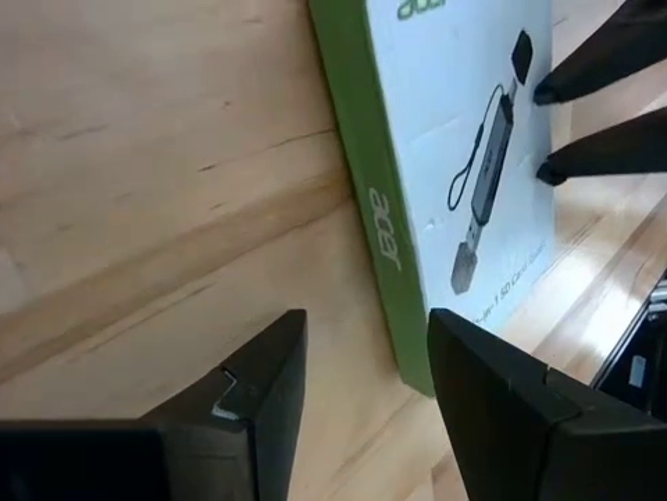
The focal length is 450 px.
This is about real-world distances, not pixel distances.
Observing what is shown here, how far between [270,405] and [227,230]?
0.133 ft

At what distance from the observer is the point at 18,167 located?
0.07 metres

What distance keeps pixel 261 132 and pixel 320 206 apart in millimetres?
24

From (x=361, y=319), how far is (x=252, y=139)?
6.1cm

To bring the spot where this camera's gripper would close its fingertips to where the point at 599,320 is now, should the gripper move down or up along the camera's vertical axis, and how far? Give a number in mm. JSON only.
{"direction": "down", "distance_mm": 28}

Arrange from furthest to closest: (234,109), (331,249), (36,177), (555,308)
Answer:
(555,308) → (331,249) → (234,109) → (36,177)

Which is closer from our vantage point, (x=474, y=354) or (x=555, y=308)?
(x=474, y=354)

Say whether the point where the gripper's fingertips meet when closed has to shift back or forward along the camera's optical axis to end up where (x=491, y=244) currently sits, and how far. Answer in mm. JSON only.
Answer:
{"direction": "forward", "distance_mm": 32}

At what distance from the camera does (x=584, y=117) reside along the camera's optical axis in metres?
0.20

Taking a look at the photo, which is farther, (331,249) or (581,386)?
(331,249)

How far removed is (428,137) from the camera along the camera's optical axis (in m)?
0.11

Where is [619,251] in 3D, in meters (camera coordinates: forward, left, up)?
(0.300, -0.192, 0.000)

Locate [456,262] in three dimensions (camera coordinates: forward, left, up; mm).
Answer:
(127, -35, -3)

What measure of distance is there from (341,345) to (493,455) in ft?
0.19

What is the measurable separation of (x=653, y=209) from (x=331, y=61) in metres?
0.35

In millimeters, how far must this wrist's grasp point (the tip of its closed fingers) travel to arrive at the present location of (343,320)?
16

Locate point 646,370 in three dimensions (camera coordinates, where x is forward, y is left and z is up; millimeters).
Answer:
(542, -382, -146)

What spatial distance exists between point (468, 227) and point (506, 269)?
3.4 centimetres

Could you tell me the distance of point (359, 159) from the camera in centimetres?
10.7

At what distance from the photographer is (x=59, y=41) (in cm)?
6.6

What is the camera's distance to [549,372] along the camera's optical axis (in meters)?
0.07

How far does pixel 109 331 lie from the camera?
80mm

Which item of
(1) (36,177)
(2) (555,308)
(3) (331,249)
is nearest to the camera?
(1) (36,177)

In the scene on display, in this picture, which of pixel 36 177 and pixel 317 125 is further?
pixel 317 125

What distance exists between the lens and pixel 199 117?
3.29 inches

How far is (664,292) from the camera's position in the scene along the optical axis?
406 millimetres

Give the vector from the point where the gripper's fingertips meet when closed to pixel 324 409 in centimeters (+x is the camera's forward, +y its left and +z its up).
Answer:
(1.7, 1.3, -2.5)
